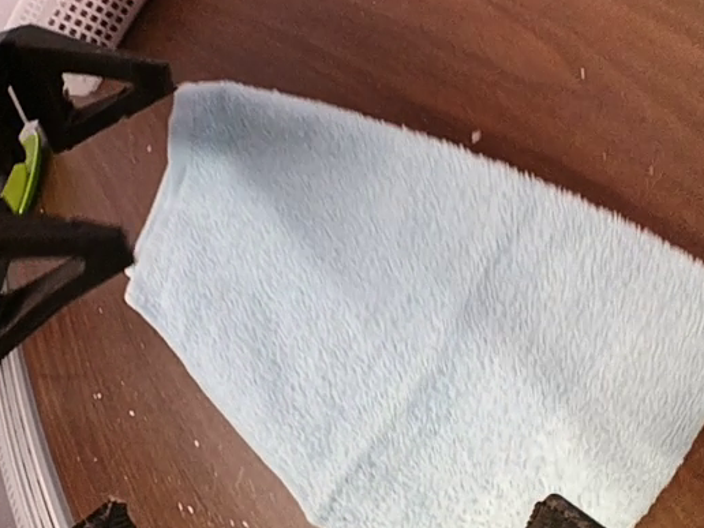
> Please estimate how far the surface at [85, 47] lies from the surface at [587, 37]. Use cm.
about 21.0 cm
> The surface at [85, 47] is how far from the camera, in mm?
about 157 mm
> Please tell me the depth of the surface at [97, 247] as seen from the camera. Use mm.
about 117 mm
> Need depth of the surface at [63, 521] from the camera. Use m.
about 0.314 m
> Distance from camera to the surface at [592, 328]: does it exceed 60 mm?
yes
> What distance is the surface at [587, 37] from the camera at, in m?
about 0.163 m
